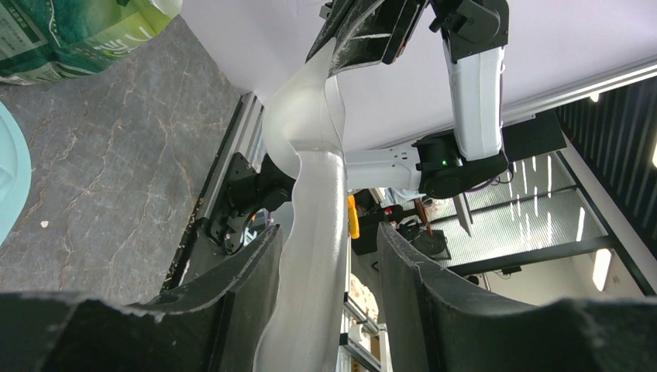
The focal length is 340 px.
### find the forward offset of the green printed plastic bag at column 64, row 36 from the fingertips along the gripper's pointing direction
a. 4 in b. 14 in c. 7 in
c

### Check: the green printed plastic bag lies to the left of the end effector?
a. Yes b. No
a

